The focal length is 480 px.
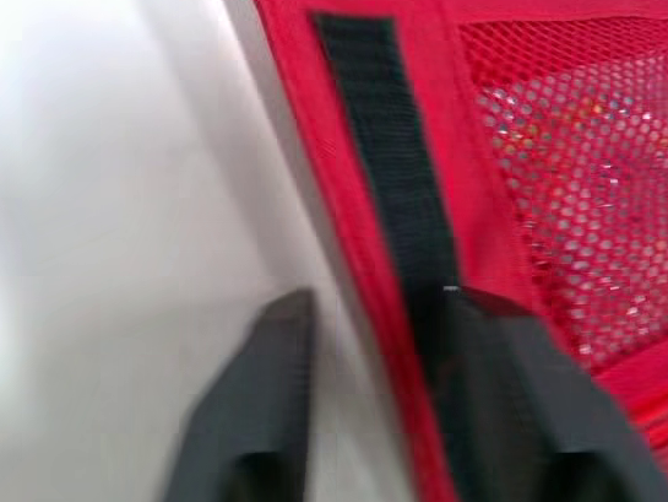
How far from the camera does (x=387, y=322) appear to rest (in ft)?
0.313

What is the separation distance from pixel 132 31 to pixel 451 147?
0.074m

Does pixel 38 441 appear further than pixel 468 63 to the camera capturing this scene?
No

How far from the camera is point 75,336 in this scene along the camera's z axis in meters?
0.088

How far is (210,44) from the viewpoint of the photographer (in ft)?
0.343

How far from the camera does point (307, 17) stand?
0.100m

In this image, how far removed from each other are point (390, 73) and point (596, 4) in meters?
0.082

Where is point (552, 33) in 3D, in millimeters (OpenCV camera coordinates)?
(60, -60, 131)

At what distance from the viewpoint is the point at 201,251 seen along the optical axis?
9.8 centimetres

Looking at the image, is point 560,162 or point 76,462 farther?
point 560,162

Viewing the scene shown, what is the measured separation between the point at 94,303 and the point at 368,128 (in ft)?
0.210

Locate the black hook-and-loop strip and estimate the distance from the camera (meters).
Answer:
[391,171], 0.100 meters

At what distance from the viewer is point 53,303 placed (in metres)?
0.088

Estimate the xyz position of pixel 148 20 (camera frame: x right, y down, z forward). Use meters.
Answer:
(-0.040, -0.049, 0.103)

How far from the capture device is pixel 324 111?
9.8 centimetres

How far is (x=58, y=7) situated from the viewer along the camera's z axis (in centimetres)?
9.8

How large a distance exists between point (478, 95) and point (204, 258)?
76 millimetres
